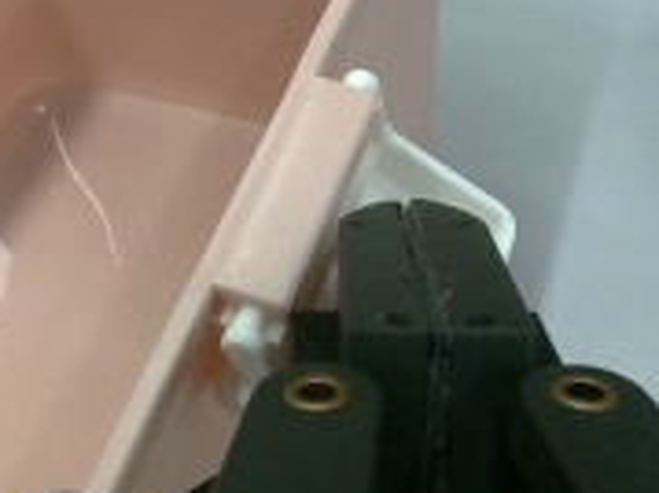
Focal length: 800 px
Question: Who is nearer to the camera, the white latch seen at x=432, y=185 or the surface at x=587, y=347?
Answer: The white latch seen at x=432, y=185

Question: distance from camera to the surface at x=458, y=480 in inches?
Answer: Roughly 3.3 inches

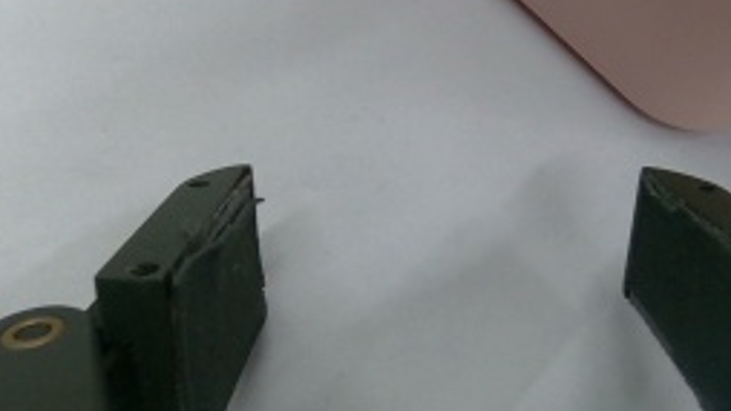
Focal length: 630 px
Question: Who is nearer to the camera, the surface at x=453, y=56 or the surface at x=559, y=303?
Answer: The surface at x=559, y=303

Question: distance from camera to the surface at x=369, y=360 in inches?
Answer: Roughly 4.3 inches

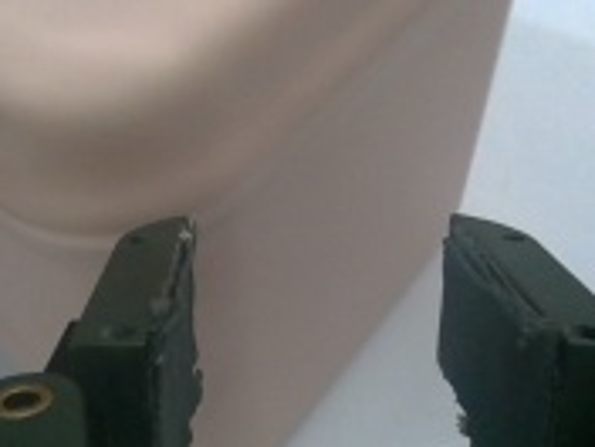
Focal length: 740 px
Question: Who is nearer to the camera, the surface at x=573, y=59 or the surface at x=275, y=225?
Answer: The surface at x=275, y=225

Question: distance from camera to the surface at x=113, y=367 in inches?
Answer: Roughly 2.8 inches

